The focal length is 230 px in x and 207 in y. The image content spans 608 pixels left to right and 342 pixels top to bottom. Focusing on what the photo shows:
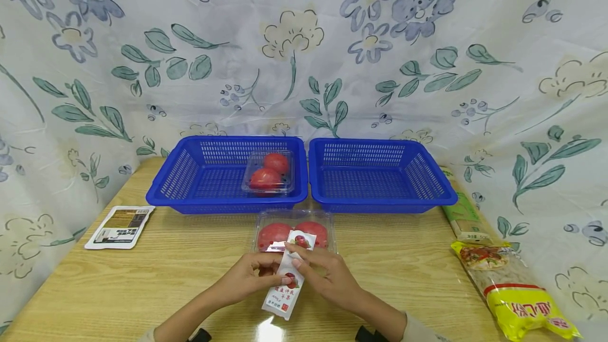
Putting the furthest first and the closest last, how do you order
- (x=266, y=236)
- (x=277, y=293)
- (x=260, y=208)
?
(x=260, y=208)
(x=266, y=236)
(x=277, y=293)

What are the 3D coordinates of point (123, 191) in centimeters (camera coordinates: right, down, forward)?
(-49.8, 5.9, 60.3)

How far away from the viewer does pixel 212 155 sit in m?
0.677

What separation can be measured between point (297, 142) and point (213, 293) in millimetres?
444

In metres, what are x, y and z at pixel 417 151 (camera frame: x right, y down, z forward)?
(0.320, -0.067, 0.673)

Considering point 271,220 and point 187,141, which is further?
point 187,141

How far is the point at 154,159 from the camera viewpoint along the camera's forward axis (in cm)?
71.2

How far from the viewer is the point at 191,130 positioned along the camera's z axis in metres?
0.637

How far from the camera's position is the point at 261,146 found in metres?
0.672

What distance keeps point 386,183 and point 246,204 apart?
422 mm

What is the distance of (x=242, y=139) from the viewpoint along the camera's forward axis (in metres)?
0.652

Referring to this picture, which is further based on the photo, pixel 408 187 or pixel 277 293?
pixel 408 187

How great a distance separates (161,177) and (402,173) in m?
0.660

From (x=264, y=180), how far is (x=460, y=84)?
0.538 meters

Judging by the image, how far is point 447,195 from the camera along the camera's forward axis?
53.9cm

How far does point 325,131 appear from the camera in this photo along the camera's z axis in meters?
0.663

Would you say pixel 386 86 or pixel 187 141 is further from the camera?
pixel 187 141

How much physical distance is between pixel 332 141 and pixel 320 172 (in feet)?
0.367

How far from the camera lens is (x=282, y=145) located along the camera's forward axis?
26.65 inches

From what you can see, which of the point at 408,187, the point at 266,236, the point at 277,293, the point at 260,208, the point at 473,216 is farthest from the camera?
the point at 408,187

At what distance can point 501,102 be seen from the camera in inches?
19.99

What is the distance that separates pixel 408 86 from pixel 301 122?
290 millimetres

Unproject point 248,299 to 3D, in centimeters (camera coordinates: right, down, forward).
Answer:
(-12.0, 27.5, 43.7)
